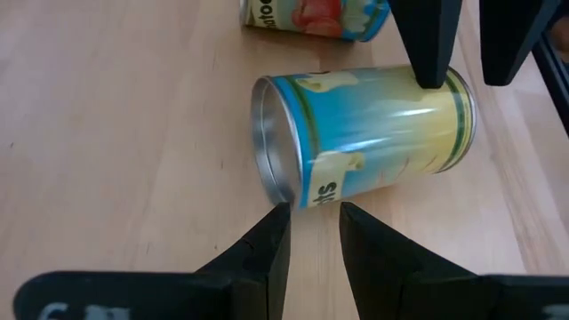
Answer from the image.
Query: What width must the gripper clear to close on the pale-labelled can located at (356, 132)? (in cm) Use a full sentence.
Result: In reality, the pale-labelled can located at (356, 132) is 5.7 cm wide.
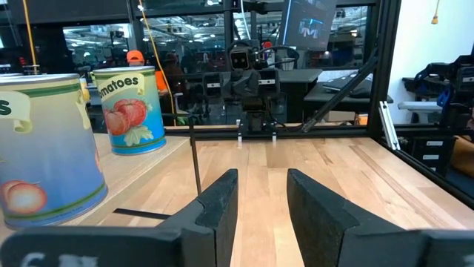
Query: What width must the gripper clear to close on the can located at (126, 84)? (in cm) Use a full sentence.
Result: In reality, the can located at (126, 84) is 6.2 cm wide.
